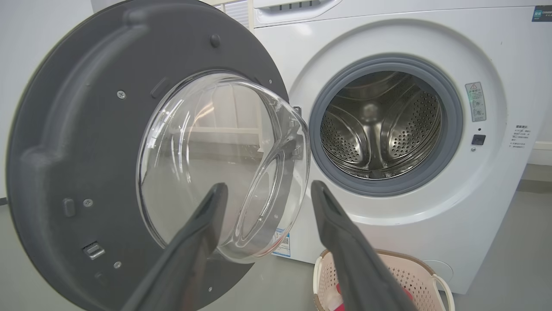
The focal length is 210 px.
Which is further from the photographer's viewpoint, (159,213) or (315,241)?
(315,241)

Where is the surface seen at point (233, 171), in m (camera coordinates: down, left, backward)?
(0.032, 0.061, -0.311)

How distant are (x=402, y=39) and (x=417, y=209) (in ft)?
1.304

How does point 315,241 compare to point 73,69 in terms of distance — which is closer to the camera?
point 73,69

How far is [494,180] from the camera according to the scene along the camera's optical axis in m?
0.426

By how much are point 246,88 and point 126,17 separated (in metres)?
0.164

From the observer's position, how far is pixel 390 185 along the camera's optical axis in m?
0.524

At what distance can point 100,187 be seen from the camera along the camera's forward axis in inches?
7.36

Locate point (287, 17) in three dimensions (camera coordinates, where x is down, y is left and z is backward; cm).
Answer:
(-29.1, -2.7, -45.7)

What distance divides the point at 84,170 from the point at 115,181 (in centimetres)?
2.7

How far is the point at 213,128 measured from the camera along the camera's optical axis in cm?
27.6

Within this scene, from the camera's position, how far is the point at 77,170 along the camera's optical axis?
0.172 m

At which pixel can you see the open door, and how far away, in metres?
(65, 150), 0.166 metres

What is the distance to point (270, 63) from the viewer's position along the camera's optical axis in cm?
39.1

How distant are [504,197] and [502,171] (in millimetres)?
62

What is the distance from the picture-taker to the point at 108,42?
0.188 meters

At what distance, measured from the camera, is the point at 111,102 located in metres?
0.188

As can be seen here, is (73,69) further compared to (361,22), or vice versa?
(361,22)
